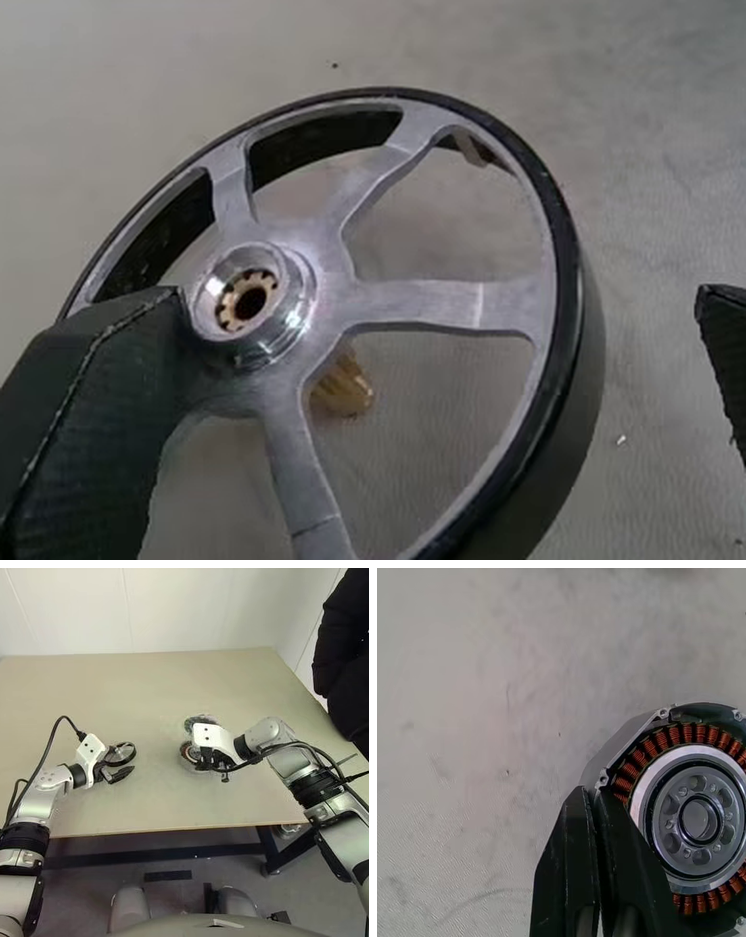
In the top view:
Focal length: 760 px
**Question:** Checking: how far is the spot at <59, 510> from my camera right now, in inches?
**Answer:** Roughly 2.5 in.

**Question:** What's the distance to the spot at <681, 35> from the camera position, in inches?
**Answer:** Estimated at 6.5 in.

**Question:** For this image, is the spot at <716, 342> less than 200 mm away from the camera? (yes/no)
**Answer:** yes

